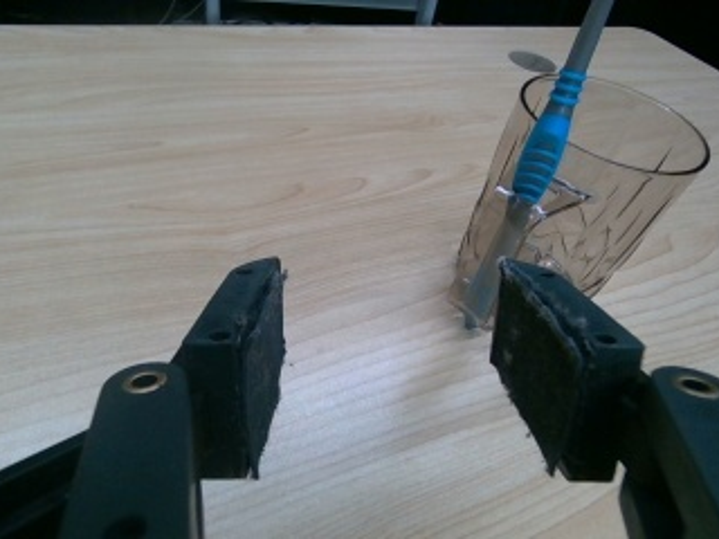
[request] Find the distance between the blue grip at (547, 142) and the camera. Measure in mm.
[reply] Around 161 millimetres.
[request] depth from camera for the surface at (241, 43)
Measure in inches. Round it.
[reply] Around 16 inches.
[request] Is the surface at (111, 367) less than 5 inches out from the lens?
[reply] No.
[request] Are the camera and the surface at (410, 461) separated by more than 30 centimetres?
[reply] No.
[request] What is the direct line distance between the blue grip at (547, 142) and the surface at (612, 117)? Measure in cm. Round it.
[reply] They're about 10 centimetres apart.
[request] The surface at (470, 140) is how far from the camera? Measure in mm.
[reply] I'd estimate 372 millimetres.
